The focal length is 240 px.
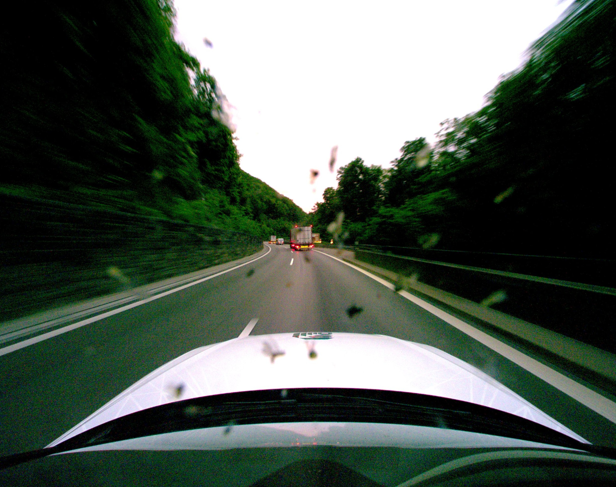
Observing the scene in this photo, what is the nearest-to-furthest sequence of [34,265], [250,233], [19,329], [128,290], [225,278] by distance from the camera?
[19,329], [34,265], [128,290], [225,278], [250,233]

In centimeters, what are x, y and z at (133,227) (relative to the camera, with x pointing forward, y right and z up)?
(856, -612, 56)

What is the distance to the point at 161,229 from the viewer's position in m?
10.3

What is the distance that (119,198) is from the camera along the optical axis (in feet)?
46.8

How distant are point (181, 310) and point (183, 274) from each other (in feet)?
22.1

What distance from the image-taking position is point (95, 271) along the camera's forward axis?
6.98m

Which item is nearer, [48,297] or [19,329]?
[19,329]

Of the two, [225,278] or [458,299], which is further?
[225,278]

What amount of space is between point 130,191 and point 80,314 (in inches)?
464

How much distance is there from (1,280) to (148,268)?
440 cm

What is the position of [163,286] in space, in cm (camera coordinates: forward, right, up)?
(912, -536, -157)

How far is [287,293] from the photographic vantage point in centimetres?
726

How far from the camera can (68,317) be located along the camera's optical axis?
5.40 meters

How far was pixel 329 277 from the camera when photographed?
1020cm

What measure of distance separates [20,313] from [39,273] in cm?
88

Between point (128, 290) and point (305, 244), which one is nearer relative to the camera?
point (128, 290)

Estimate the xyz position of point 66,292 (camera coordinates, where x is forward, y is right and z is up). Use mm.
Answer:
(6098, -5996, -1189)

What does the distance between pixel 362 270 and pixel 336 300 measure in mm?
6157

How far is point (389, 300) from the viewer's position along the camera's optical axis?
6070 mm

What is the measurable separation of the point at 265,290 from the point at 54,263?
5229mm

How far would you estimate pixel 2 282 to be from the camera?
194 inches

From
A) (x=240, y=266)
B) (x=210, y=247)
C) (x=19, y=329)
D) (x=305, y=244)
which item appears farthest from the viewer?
(x=305, y=244)

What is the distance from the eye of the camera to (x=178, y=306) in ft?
19.9
